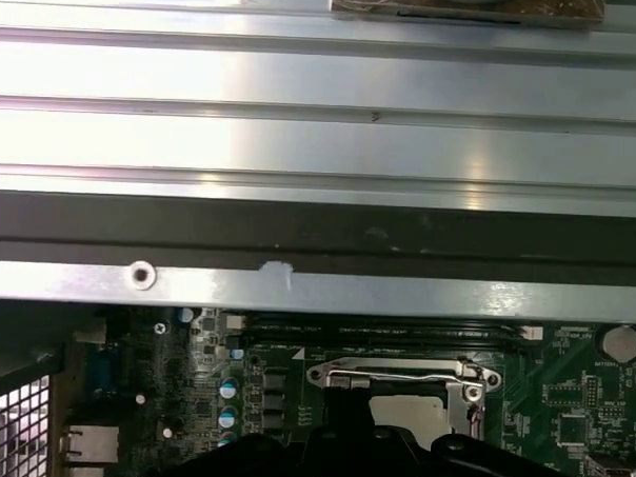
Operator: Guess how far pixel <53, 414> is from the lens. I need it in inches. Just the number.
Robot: 7.1
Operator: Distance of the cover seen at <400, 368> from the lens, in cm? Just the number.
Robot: 21.7
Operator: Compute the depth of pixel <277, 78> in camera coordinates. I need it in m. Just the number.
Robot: 0.249
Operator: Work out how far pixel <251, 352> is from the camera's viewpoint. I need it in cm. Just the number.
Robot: 21.8
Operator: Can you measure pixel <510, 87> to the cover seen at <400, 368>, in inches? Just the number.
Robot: 7.0
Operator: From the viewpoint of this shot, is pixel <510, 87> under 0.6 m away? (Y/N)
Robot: Y
